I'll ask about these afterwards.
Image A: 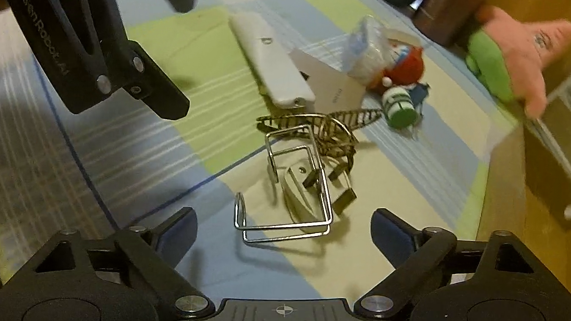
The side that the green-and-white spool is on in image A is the right.
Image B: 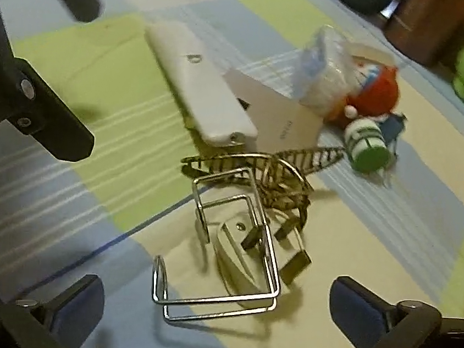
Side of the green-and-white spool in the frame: right.
